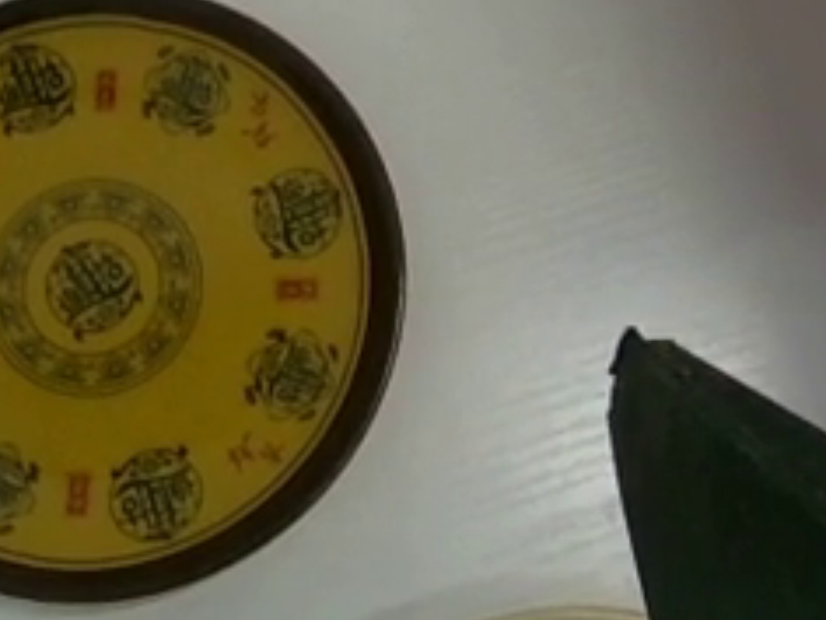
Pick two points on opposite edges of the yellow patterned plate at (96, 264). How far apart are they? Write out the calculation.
Real size ≈ 14.8 cm
Edge pixels: (13, 5), (192, 581)
Size in the image = √((192 - 13)² + (581 - 5)²) = 603 px
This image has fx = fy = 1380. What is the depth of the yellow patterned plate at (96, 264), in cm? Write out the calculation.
Depth = focal length × real size / size in the image = 1380 × 14.8 / 603 = 33.9 cm
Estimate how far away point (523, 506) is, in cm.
32.2
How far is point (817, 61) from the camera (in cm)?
34.5
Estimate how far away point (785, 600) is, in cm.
9.8
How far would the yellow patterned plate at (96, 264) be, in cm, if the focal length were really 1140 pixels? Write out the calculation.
Depth = focal length × real size / size in the image = 1140 × 14.8 / 603 = 28.0 cm
